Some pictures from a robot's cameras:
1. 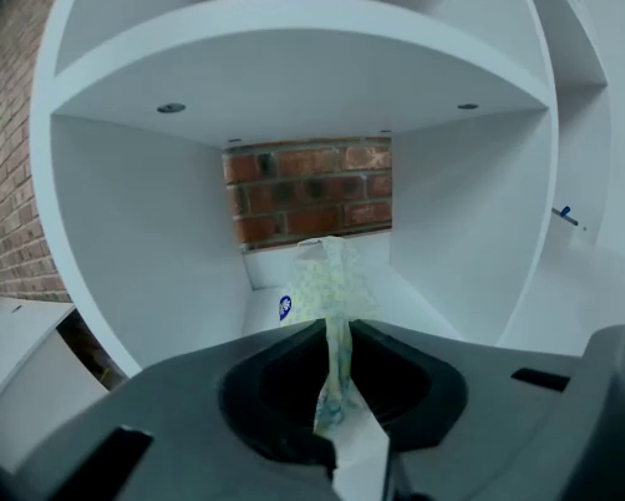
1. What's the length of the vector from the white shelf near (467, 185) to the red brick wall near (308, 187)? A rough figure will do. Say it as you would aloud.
Two hundred seventy-one millimetres
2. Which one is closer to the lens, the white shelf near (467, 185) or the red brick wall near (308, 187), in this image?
The white shelf
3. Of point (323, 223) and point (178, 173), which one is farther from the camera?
Point (323, 223)
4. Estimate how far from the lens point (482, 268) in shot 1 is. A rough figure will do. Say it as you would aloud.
One hundred thirty-nine millimetres
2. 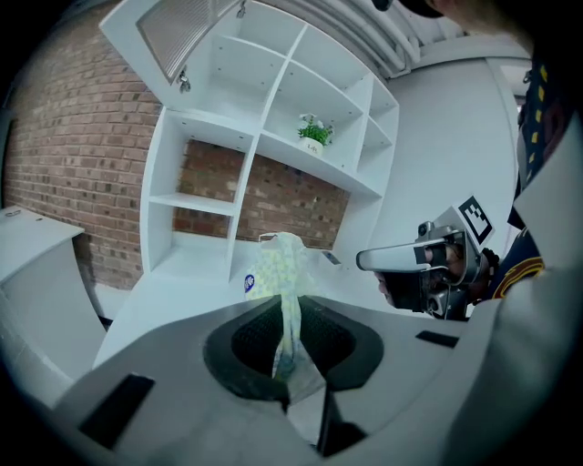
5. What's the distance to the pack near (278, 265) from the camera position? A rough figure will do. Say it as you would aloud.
One hundred twenty millimetres
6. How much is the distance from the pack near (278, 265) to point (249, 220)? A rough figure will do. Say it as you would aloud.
Six hundred sixty-three millimetres
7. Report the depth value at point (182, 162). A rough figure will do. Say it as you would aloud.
Five hundred three millimetres
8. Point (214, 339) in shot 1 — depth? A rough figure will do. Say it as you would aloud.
One hundred sixty-seven millimetres
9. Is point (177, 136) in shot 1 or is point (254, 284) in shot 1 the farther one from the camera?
Point (254, 284) in shot 1
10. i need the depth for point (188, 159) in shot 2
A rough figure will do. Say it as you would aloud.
Five hundred ten millimetres
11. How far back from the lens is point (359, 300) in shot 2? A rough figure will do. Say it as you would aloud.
Five hundred seventy millimetres
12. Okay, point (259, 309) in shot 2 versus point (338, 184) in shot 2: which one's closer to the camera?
Point (259, 309) in shot 2
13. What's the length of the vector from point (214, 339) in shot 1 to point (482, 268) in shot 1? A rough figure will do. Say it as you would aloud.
Two hundred sixty-seven millimetres
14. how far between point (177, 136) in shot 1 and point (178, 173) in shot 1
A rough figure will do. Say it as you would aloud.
Thirty-four millimetres
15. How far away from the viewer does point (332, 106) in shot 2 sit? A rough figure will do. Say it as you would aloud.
Five hundred millimetres
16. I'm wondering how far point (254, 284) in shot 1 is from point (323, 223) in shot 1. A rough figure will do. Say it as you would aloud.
One hundred seventy-eight millimetres
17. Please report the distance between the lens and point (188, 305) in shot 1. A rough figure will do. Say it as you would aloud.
One hundred thirty-eight millimetres
